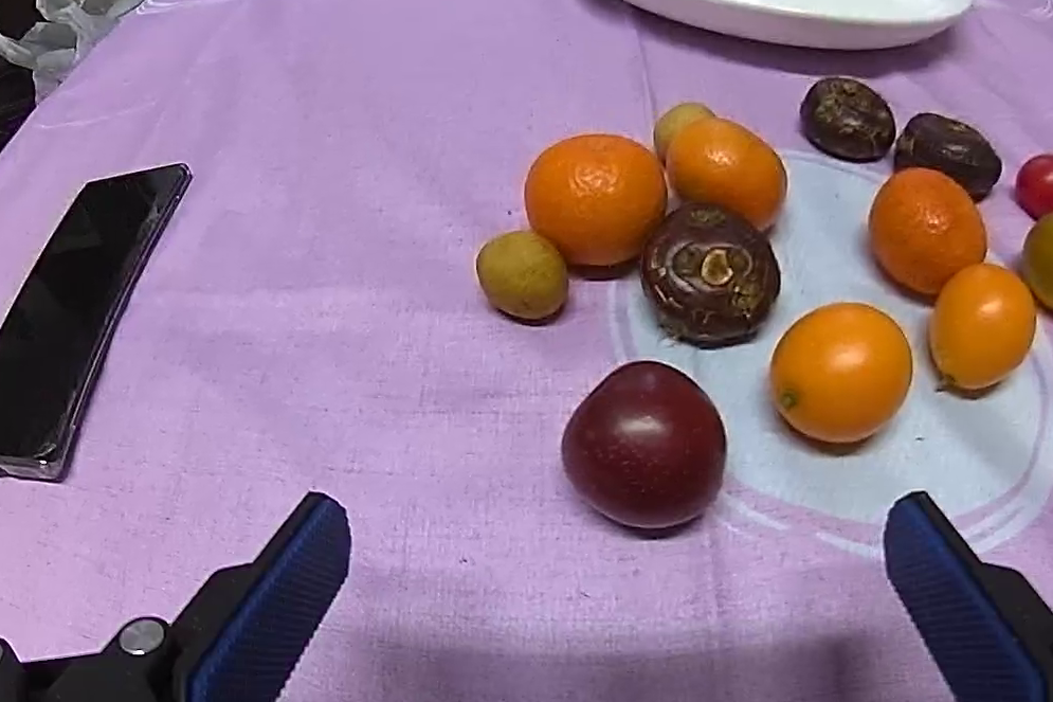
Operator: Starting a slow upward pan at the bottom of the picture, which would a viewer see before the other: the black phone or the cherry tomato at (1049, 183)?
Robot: The black phone.
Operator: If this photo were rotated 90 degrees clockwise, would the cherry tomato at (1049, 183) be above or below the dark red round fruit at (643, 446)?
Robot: Below.
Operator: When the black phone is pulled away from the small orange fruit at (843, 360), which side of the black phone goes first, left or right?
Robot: Left.
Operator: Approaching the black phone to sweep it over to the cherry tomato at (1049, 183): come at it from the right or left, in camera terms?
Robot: Left.
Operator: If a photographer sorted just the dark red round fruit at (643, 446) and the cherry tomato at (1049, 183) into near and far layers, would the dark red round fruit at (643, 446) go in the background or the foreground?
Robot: The foreground.
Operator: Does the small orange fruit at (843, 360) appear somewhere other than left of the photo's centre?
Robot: Yes.
